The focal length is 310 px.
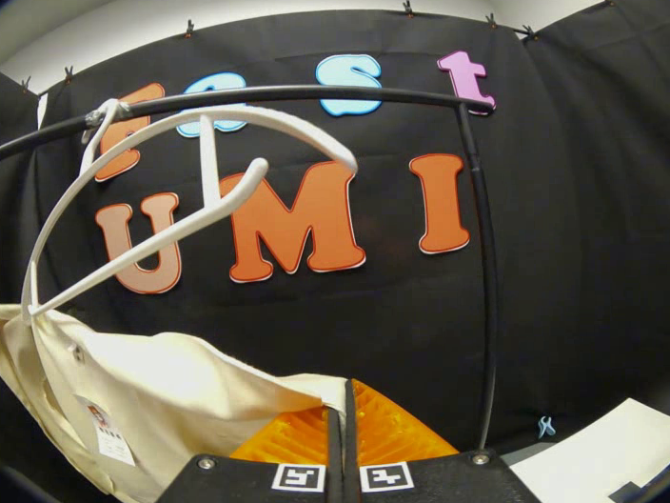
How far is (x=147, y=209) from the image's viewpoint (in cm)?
73.4

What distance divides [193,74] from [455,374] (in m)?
1.35

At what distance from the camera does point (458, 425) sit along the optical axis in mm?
837

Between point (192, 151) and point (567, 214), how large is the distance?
1.23 m

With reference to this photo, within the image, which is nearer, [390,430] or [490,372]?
[390,430]

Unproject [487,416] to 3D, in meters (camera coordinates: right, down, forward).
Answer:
(0.218, 0.272, 0.335)

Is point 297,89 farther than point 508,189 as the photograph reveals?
No

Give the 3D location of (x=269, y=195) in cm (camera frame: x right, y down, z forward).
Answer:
(-16.6, -16.0, 74.7)

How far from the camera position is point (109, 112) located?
184 millimetres

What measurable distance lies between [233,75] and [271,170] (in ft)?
1.31

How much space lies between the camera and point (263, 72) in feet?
2.45

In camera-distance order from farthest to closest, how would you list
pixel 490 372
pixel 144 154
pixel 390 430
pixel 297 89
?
1. pixel 144 154
2. pixel 490 372
3. pixel 297 89
4. pixel 390 430

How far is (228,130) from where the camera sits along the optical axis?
2.412ft

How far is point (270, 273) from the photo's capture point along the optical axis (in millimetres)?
769

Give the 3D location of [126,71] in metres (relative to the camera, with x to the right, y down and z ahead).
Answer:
(-0.728, -0.695, 0.675)

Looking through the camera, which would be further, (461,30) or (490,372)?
(461,30)

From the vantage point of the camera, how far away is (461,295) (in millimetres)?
789

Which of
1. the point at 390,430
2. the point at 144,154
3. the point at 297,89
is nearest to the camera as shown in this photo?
the point at 390,430

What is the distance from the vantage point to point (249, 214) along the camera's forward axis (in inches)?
29.55

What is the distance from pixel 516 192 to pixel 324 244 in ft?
2.04

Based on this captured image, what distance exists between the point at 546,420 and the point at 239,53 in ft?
6.40

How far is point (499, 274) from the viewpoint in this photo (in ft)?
2.65

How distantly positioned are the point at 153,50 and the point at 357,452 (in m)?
1.26
